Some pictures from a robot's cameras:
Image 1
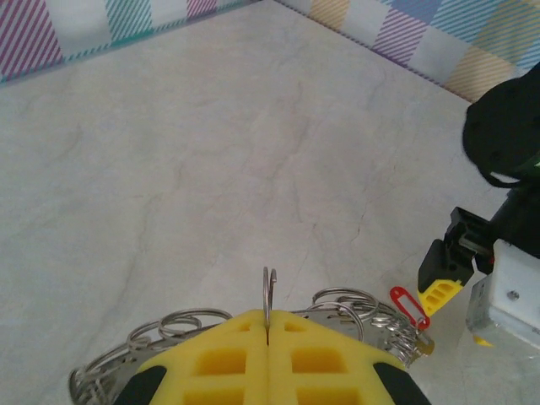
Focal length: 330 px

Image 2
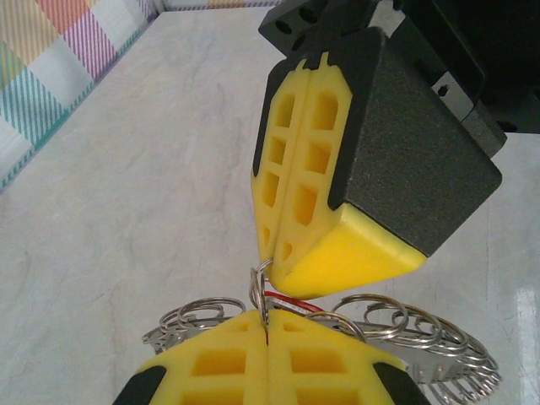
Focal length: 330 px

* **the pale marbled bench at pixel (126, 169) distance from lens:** 450 mm.
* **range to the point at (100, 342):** 316 mm.
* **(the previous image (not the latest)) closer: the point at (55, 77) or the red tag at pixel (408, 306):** The red tag at pixel (408, 306).
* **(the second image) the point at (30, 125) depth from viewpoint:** 537 mm.
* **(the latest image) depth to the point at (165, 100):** 526 mm.
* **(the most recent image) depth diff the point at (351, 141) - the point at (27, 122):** -464 mm.
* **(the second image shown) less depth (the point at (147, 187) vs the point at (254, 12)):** The point at (147, 187).
